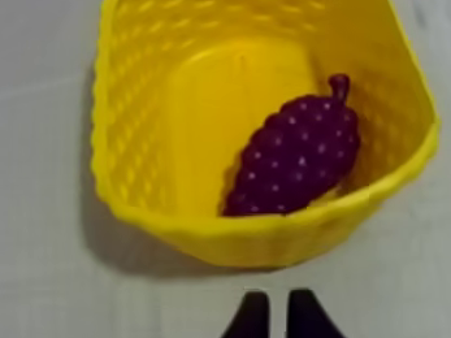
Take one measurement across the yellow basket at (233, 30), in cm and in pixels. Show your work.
Real span ≈ 19.2 cm
Edge pixels: (92, 112), (434, 112)
Span in the image = 434 - 92 = 342 px
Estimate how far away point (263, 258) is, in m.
0.302
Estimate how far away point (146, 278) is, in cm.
34.9
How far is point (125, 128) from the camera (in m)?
0.319
